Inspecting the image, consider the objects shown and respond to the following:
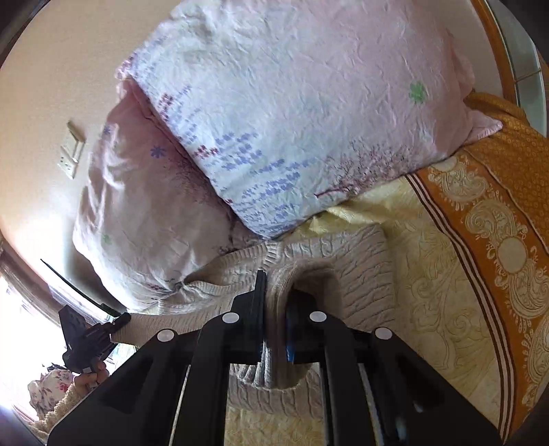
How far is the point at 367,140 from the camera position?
7.49 inches

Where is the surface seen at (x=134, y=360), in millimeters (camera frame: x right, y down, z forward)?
(-49, 48, 50)

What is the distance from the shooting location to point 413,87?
0.137 meters

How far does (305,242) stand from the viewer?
0.283 metres

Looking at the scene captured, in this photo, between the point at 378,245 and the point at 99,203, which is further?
the point at 99,203

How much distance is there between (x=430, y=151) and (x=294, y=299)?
231 mm

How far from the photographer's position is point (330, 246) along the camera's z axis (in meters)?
0.252

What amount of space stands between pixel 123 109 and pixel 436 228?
461mm

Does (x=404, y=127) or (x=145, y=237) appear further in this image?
(x=145, y=237)

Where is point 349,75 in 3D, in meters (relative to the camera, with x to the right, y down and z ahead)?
(0.067, -0.131, 0.146)

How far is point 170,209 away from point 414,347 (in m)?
0.358

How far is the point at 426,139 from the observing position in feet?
0.580

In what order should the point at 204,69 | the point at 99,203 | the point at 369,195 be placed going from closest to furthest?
the point at 204,69 < the point at 369,195 < the point at 99,203

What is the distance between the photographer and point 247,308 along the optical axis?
8.9cm

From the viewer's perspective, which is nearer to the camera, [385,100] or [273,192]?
[385,100]

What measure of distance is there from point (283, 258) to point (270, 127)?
177 millimetres

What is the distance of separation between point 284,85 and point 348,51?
69 mm

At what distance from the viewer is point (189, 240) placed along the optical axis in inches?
13.15

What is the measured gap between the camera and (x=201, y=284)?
37.4 centimetres

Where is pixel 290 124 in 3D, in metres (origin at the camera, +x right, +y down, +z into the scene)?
(0.016, -0.097, 0.194)

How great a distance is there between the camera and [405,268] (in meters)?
0.180

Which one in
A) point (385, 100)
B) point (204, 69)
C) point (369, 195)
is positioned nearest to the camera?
point (385, 100)

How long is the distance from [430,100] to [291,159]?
171 mm
